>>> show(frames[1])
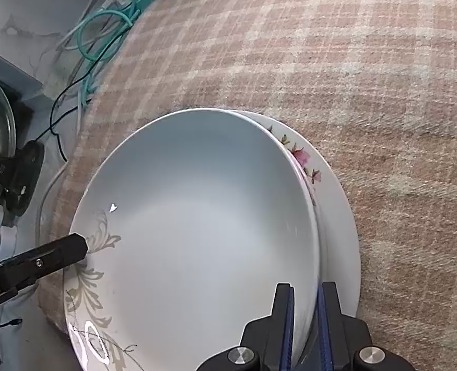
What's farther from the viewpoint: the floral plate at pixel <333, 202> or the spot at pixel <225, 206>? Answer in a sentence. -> It would be the spot at pixel <225, 206>.
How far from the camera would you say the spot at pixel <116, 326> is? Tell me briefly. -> Roughly 19.6 cm.
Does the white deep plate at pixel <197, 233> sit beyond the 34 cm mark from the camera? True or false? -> false
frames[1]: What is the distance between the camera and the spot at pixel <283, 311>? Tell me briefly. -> Close to 9.6 cm.
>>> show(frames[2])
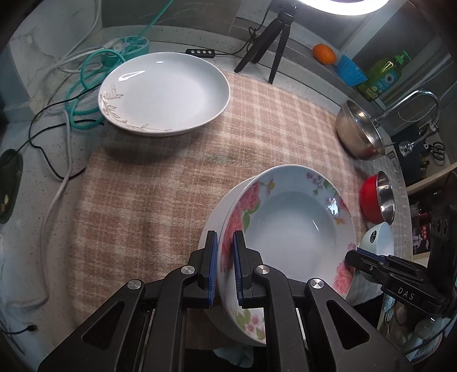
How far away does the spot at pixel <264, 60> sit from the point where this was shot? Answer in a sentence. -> It's about 36.9 cm away.
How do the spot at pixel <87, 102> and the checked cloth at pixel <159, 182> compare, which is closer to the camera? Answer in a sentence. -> It looks like the checked cloth at pixel <159, 182> is nearer.
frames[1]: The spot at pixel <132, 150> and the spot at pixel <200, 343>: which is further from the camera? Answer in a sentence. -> The more distant is the spot at pixel <132, 150>.
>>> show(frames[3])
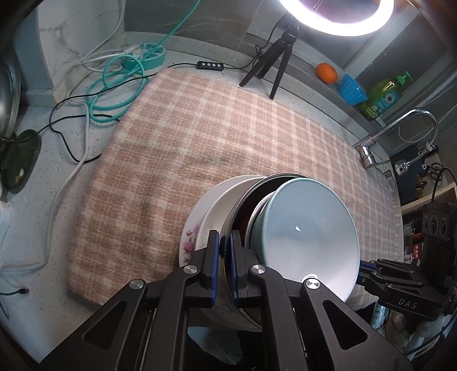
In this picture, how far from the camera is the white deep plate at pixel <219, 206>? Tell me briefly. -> 17.1 cm from the camera.
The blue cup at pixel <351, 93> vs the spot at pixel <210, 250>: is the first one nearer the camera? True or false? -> false
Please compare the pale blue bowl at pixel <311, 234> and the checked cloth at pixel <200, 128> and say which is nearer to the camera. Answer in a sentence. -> That's the pale blue bowl.
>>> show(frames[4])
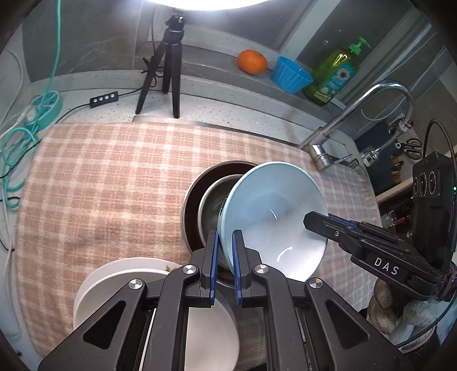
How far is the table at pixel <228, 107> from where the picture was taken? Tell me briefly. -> About 40.9 cm.
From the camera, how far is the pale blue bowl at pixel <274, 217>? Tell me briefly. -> 16.7 cm, roughly.
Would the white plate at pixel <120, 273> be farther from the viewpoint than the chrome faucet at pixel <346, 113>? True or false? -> false
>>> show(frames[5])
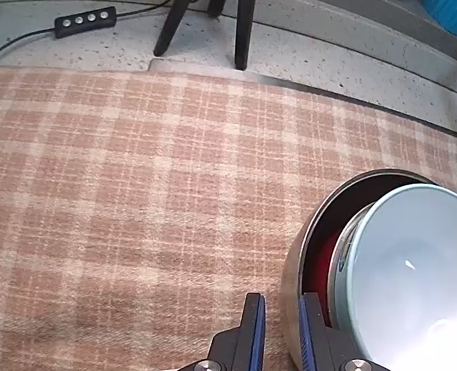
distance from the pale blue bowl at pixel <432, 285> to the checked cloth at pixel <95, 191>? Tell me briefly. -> Close to 20.6 cm.
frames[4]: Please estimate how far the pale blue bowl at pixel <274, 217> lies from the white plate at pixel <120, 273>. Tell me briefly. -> ~16.3 cm
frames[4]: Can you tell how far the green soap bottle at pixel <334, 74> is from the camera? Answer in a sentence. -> It's roughly 33.6 cm from the lens.
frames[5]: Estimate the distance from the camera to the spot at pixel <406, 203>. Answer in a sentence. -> I'd estimate 14.5 cm.
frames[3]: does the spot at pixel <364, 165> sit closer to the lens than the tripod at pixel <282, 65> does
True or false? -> false
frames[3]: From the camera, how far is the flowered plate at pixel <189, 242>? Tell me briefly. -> About 17.6 cm.
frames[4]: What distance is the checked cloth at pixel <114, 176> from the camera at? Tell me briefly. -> Approximately 21.4 cm.
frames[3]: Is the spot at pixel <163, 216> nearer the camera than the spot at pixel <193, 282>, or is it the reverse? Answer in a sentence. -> It looks like the spot at pixel <193, 282> is nearer.
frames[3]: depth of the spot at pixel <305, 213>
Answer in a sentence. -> It's roughly 13.6 cm from the lens.
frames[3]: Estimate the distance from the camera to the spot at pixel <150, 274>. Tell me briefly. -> 17.5 cm or so.
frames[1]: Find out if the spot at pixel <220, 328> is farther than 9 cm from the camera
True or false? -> true
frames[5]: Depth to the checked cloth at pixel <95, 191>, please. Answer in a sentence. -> The depth is 21.4 cm.
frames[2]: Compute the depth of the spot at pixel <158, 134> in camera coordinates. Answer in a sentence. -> The spot at pixel <158, 134> sits about 16.7 cm away.
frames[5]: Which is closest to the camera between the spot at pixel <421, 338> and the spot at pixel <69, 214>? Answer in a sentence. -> The spot at pixel <421, 338> is in front.
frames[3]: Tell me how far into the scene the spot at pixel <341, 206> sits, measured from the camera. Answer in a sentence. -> The camera is 13.9 cm from the spot at pixel <341, 206>.
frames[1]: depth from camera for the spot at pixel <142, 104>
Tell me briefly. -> Estimated at 30.6 cm.
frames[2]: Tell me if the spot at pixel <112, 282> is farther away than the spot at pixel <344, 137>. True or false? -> false
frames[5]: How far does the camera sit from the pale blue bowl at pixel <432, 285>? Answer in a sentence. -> It's roughly 13.6 cm from the lens.
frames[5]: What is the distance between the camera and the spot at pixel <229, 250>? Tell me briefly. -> 21.5 cm or so.
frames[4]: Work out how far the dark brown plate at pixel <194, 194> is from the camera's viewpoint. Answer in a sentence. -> I'd estimate 17.2 cm.
